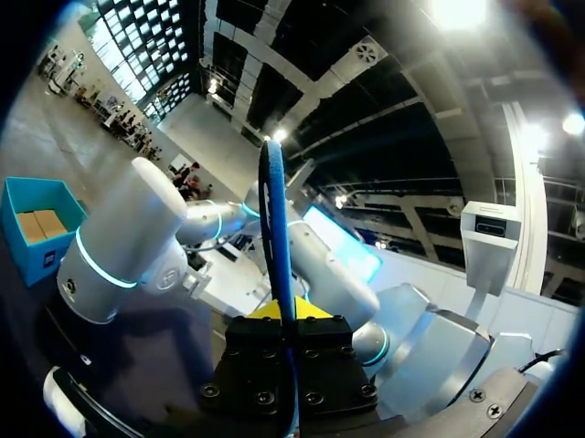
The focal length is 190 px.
point column 257, row 276 or point column 379, row 373 nearer to camera
point column 379, row 373
point column 270, row 119 or point column 437, row 190 nearer to camera
point column 437, row 190
point column 436, row 119 or point column 295, row 84 nearer to camera
point column 436, row 119
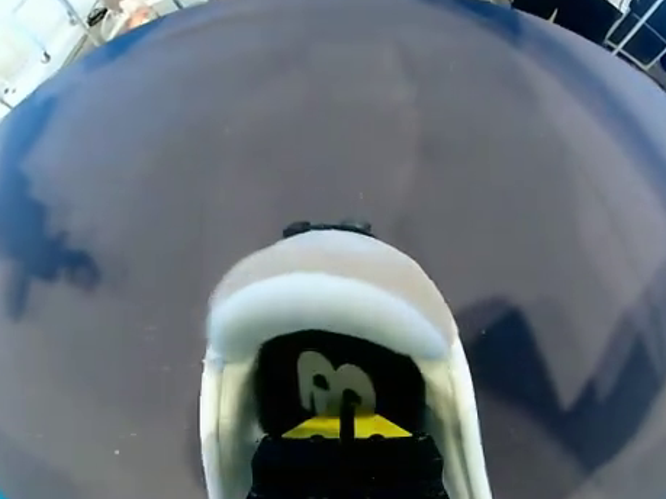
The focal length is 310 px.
the insole seen at column 330, row 374 or point column 565, row 424 nearer to camera
the insole seen at column 330, row 374
point column 322, row 385 or point column 408, row 125 nearer to camera
point column 322, row 385
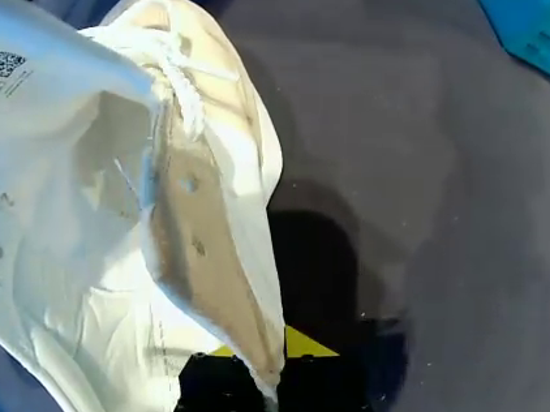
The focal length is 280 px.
point column 230, row 7 or point column 381, row 310 nearer to camera
point column 381, row 310
